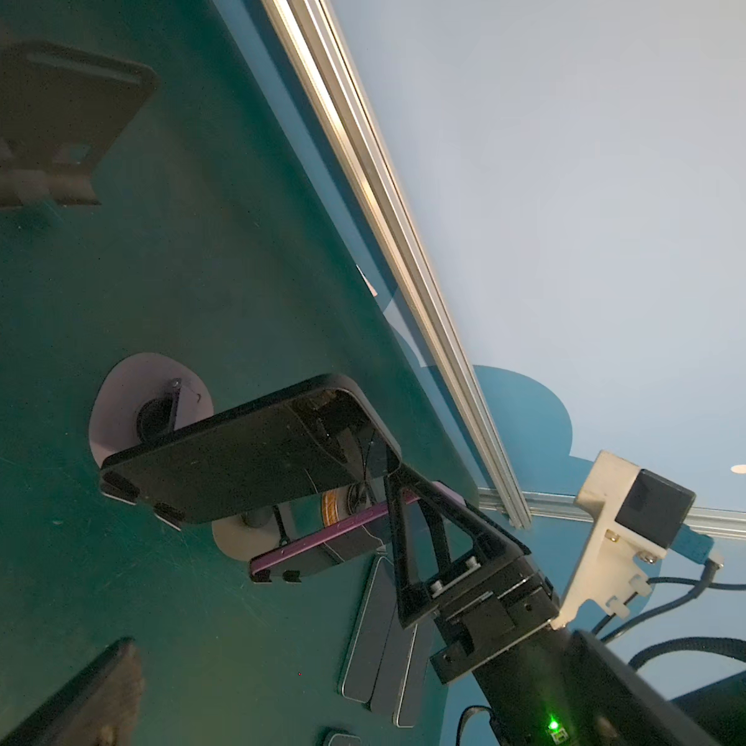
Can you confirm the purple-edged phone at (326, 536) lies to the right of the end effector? No.
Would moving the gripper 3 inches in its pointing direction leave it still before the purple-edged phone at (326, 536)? Yes.
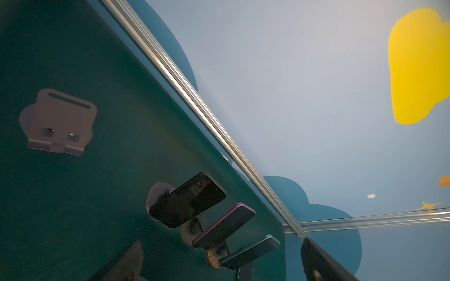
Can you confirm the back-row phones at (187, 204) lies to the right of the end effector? No.
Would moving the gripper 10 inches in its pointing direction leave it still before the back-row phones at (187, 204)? No.
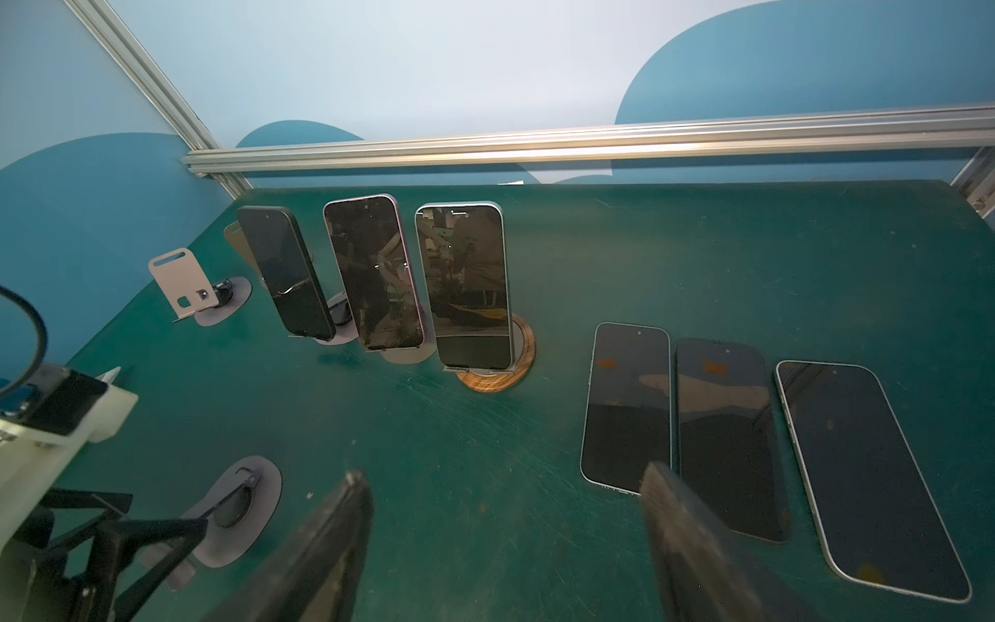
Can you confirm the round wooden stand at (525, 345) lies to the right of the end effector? Yes.
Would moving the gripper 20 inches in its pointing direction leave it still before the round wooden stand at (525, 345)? No.
